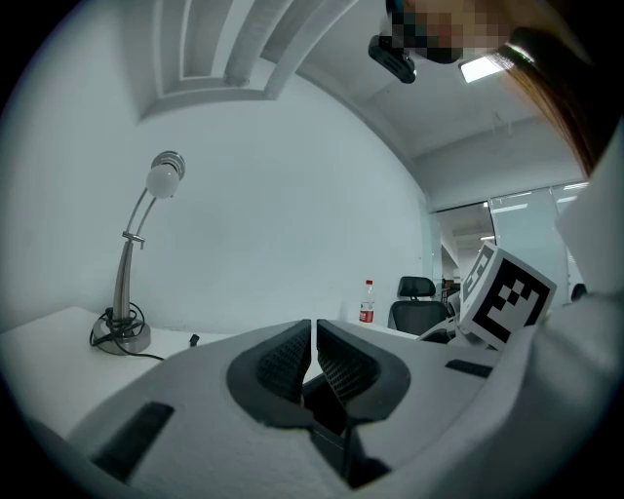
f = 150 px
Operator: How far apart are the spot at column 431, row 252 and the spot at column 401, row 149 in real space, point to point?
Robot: Roughly 1.78 metres
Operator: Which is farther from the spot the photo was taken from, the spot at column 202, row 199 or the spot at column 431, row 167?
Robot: The spot at column 431, row 167
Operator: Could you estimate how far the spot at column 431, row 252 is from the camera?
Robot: Roughly 1.73 metres
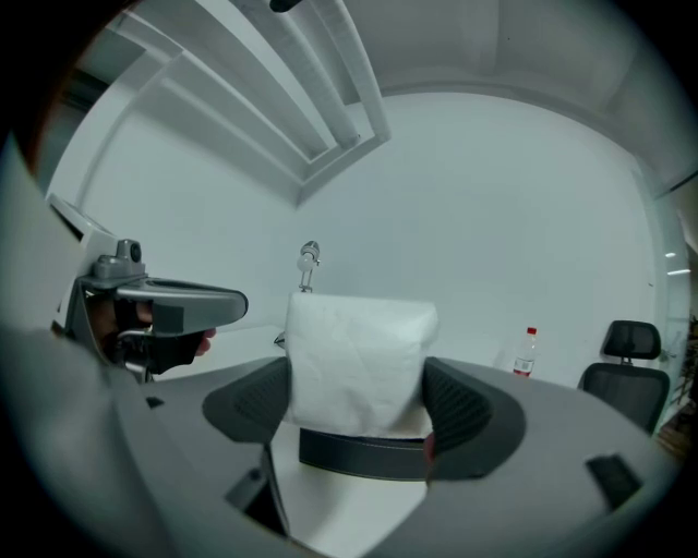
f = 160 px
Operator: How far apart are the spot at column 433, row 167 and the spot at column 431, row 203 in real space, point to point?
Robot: Roughly 0.21 metres
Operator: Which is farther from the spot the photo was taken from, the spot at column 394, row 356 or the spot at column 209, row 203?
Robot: The spot at column 209, row 203
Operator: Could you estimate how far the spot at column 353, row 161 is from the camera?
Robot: Roughly 0.83 metres
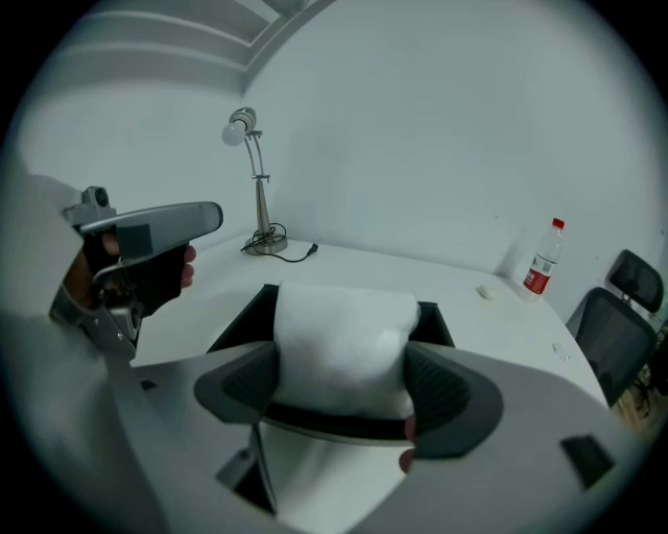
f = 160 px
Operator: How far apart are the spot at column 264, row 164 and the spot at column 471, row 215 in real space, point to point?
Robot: Roughly 0.78 metres
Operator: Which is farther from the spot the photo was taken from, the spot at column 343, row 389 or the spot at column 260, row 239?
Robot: The spot at column 260, row 239
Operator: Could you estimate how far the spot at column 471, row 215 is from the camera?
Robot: Roughly 0.37 metres
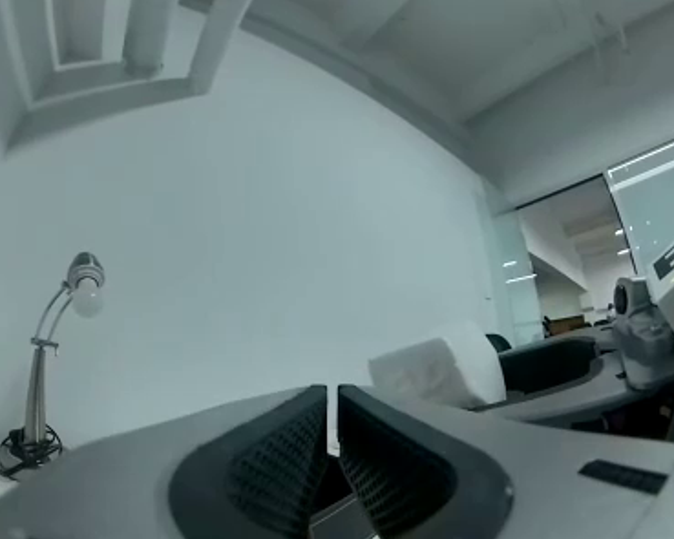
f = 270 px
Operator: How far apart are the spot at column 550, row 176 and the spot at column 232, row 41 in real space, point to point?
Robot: Roughly 2.89 metres
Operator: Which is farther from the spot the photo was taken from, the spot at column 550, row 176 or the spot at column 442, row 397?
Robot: The spot at column 550, row 176
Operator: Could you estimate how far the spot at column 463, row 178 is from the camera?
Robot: Roughly 2.00 metres
